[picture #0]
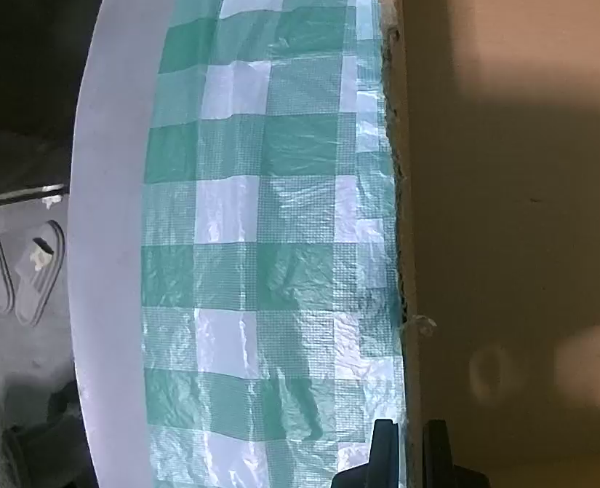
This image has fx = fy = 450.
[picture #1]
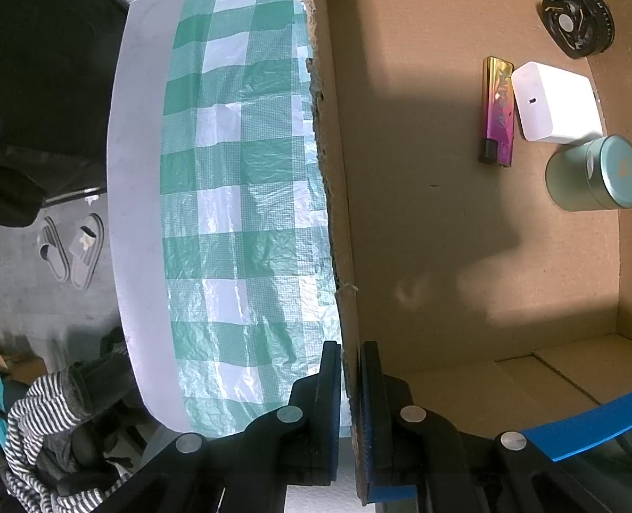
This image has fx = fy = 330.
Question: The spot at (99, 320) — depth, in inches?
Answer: Seen from the camera, the spot at (99, 320) lies at a depth of 40.6 inches.

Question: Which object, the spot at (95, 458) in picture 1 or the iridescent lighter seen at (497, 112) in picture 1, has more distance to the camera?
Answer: Between the spot at (95, 458) in picture 1 and the iridescent lighter seen at (497, 112) in picture 1, the greater distance from the camera belongs to the spot at (95, 458) in picture 1.

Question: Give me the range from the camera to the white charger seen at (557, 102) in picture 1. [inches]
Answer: The distance from the camera to the white charger seen at (557, 102) in picture 1 is 5.6 inches.

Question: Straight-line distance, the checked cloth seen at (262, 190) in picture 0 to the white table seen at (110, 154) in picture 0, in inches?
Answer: Measured in 3D, the distance from the checked cloth seen at (262, 190) in picture 0 to the white table seen at (110, 154) in picture 0 is 3.7 inches.

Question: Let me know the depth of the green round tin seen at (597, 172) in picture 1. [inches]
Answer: The image puts the green round tin seen at (597, 172) in picture 1 at a depth of 4.9 inches.

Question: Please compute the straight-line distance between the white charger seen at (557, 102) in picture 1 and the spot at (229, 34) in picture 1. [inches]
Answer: The real-world distance between the white charger seen at (557, 102) in picture 1 and the spot at (229, 34) in picture 1 is approximately 9.1 inches.

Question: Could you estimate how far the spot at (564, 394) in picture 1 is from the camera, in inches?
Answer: From where the picture was taken, the spot at (564, 394) in picture 1 is about 5.3 inches away.

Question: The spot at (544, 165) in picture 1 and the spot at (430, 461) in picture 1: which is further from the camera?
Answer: Between the spot at (544, 165) in picture 1 and the spot at (430, 461) in picture 1, the one lying at greater depth is the spot at (544, 165) in picture 1.

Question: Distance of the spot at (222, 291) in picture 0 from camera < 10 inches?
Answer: yes

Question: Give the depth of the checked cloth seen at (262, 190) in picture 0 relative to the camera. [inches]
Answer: The checked cloth seen at (262, 190) in picture 0 sits 8.0 inches from the camera.

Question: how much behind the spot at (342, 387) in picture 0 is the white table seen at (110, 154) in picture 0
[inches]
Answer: Behind the spot at (342, 387) in picture 0, at a greater camera distance, sits the white table seen at (110, 154) in picture 0, by 1.5 inches.

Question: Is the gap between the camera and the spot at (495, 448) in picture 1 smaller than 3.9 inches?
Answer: yes

